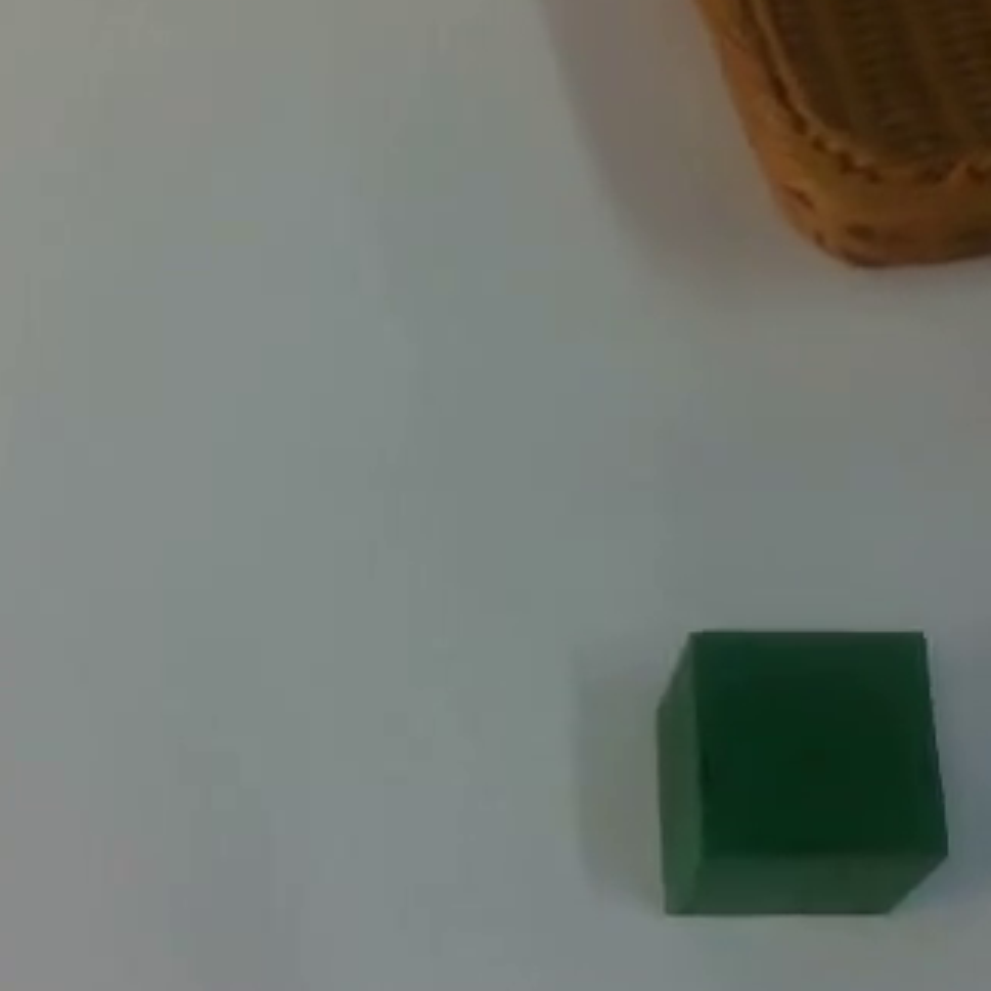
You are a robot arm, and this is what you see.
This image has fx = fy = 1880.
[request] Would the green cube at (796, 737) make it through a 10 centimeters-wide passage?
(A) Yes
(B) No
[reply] A
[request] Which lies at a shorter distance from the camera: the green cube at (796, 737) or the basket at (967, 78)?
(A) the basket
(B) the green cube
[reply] B
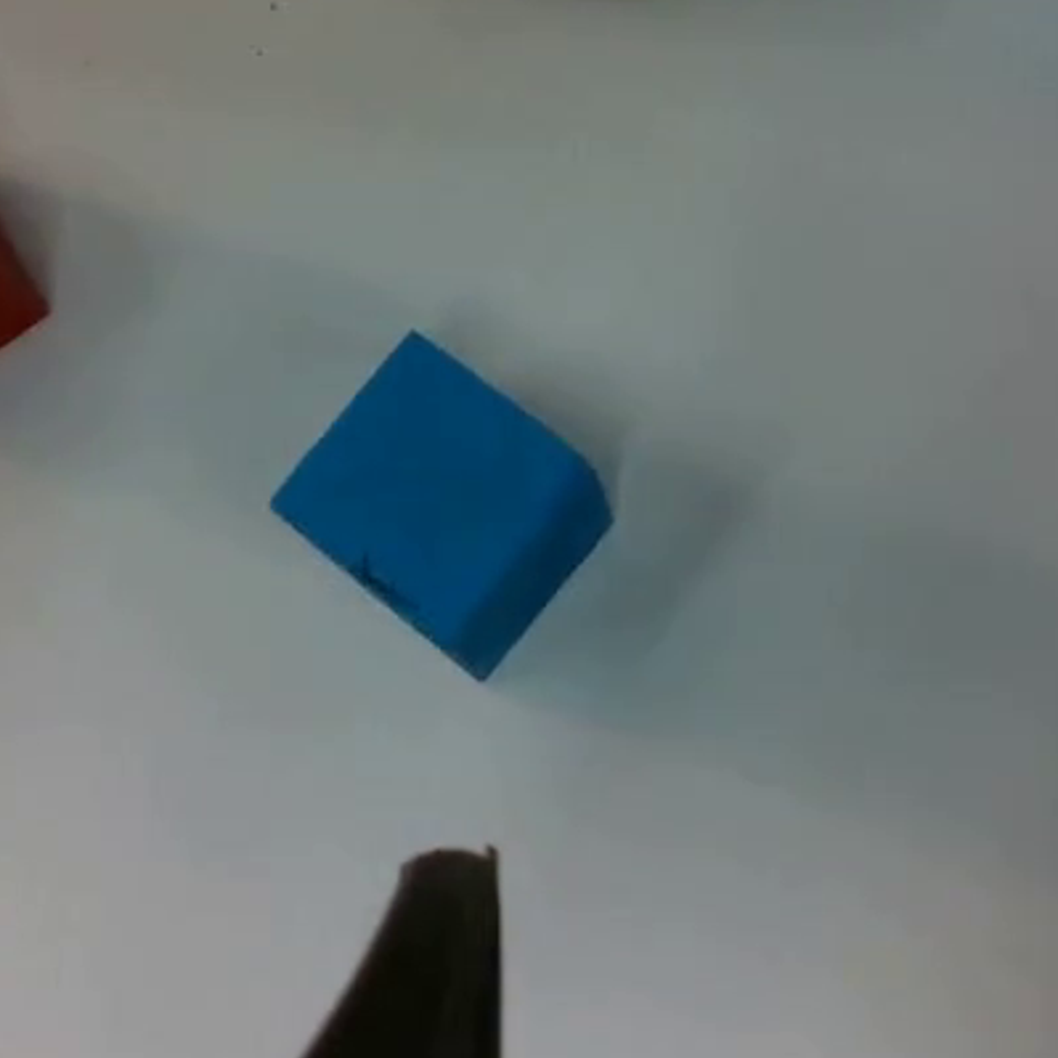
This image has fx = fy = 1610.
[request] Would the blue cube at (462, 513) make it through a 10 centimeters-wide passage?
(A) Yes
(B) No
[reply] A
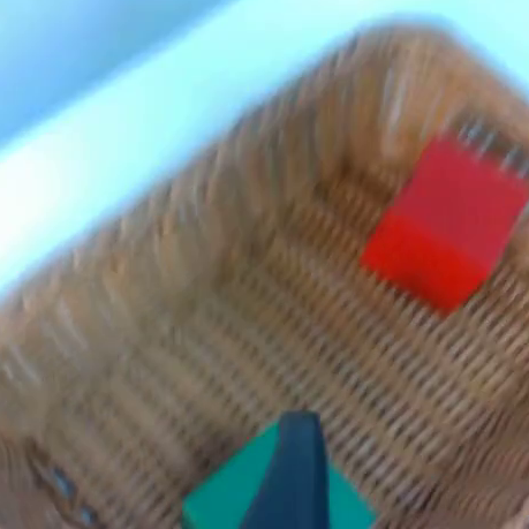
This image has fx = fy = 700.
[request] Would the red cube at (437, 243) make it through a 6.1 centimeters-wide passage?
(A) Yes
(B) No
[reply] A
